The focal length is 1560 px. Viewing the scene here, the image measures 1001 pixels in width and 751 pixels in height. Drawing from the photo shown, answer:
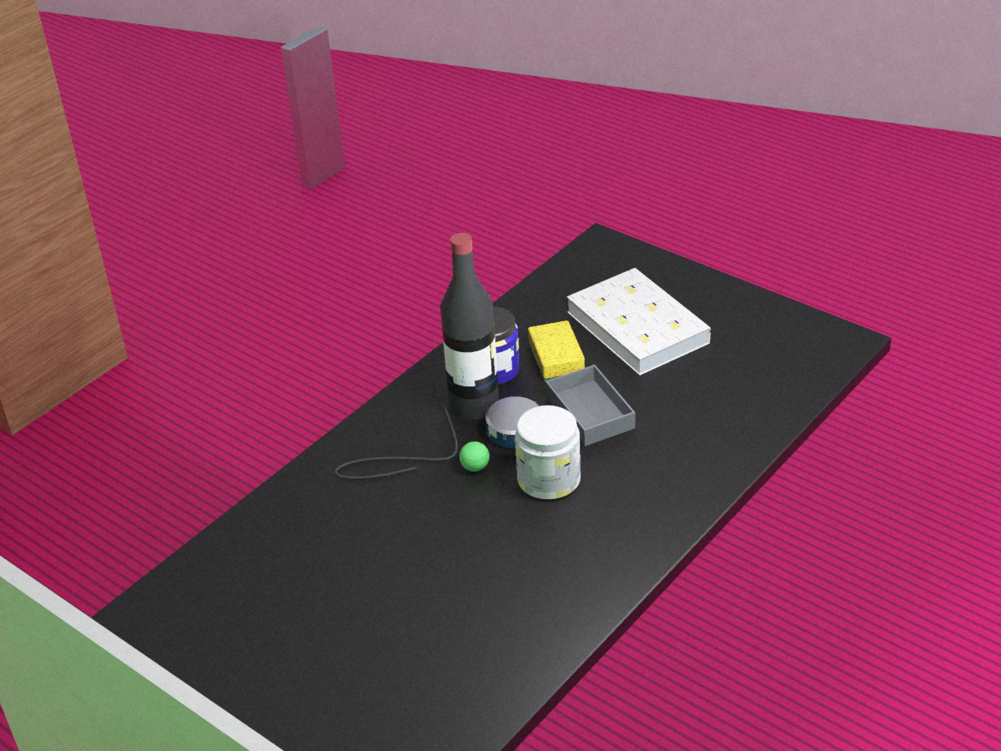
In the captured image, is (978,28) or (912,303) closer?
(912,303)

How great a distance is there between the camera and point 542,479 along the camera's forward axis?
2163mm

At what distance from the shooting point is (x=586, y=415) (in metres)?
2.326

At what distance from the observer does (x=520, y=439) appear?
2.152m

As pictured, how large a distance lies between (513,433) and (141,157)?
286.4 centimetres

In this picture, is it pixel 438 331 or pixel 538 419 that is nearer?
pixel 538 419

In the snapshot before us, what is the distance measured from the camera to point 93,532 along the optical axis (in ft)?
11.526

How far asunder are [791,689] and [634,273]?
3.304ft

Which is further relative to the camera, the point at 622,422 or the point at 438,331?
the point at 438,331

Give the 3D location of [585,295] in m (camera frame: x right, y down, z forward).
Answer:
(0.136, -0.128, 2.509)

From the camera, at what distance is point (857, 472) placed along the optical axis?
3539mm

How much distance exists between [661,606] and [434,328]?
43.72 inches

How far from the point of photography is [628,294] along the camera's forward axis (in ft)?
8.219

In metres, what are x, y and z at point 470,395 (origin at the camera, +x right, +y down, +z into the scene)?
(-0.045, 0.030, 2.306)

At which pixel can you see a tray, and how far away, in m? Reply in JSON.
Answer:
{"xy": [591, 404], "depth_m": 2.344}

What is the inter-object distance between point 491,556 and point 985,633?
146.8 centimetres

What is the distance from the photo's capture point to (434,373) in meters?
2.425

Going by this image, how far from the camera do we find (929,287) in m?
4.067

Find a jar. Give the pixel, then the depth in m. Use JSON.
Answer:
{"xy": [547, 452], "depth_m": 2.135}
